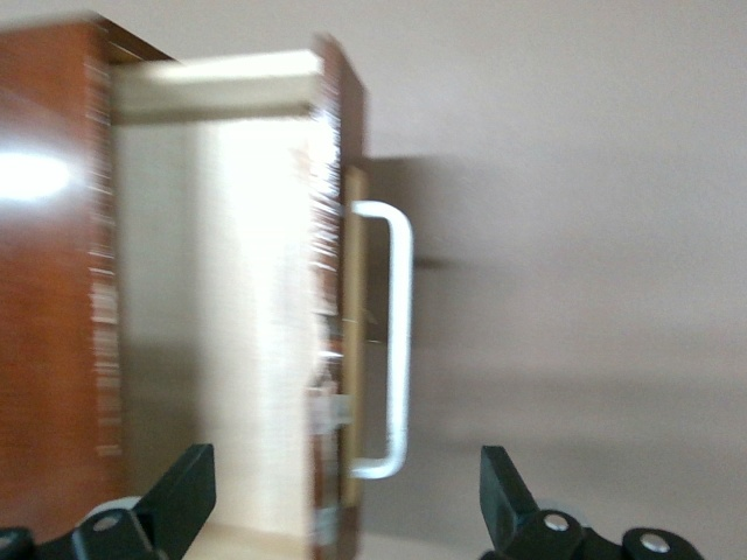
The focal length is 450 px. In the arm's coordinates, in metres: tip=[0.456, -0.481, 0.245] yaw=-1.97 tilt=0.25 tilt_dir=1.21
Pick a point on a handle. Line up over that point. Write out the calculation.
Handle: at (400, 355)
Spot straight below the gripper: (435, 326)
Offset right in the picture ≈ -0.002 m
Offset up in the picture ≈ 0.011 m (as if seen from straight overhead; perspective puts the point's pixel below the landing spot)
Picture right, in the arm's axes = (cos(yaw), sin(yaw)) = (cos(-1.97), sin(-1.97)) = (-0.389, -0.921)
Picture up, in the arm's axes = (-sin(yaw), cos(yaw)) = (0.921, -0.389)
Move = offset right × picture right + offset up × picture up = -0.002 × (-0.389, -0.921) + 0.011 × (0.921, -0.389) = (0.011, -0.002) m
Target = tip + move = (0.456, -0.481) + (0.011, -0.002) = (0.467, -0.483) m
Distance to move = √(0.011² + (-0.002)²) = 0.011 m
Already lined up (within 0.02 m)? 0.011 < 0.02, so yes
